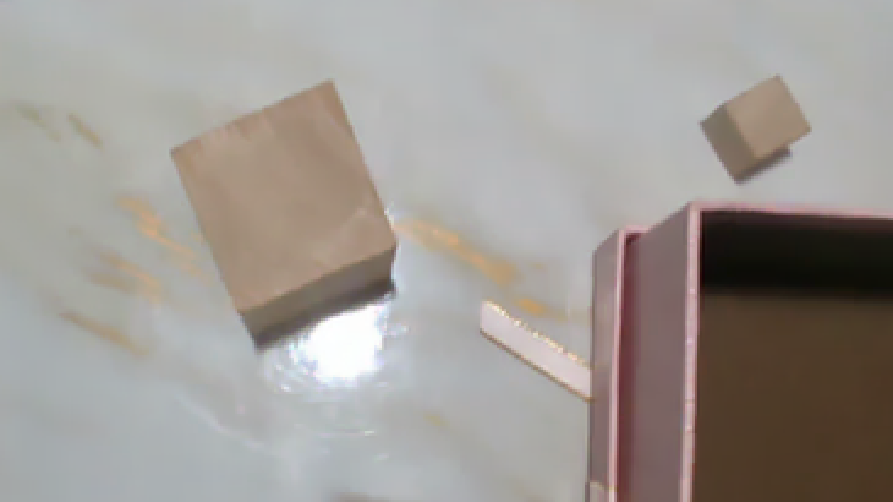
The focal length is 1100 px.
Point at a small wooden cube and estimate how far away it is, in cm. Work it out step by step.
Location: (754, 126)
Opposite edges: (737, 98), (775, 155)
Apparent span = √((775 - 737)² + (155 - 98)²) = 69 px
True span ≈ 2.0 cm
Distance from the camera = focal length × true span / apparent span = 1100 × 2.0 / 69 = 31.9 cm
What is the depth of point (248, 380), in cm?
34.4
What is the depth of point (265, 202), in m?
0.30
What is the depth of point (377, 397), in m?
0.34
